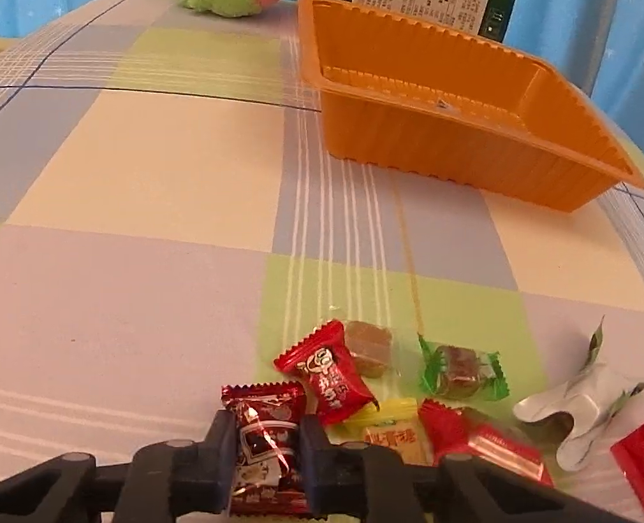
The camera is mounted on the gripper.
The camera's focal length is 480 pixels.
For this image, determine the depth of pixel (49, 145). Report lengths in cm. 27.2cm
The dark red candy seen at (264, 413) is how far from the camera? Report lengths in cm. 14.6cm
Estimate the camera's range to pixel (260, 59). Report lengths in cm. 43.4cm
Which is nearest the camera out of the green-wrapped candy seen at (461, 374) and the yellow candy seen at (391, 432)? the yellow candy
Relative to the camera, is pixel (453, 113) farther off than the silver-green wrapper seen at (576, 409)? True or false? true
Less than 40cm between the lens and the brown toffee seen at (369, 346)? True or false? true
